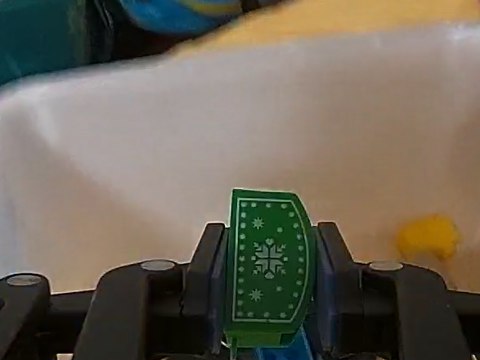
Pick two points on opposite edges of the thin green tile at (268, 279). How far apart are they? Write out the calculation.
Actual size ≈ 3.8 cm
Edge pixels: (265, 348), (274, 191)
Size in the image = √((274 - 265)² + (348 - 191)²) = 157 px
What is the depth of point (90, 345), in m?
0.08
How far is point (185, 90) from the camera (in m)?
0.26
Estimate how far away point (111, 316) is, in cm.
8.4
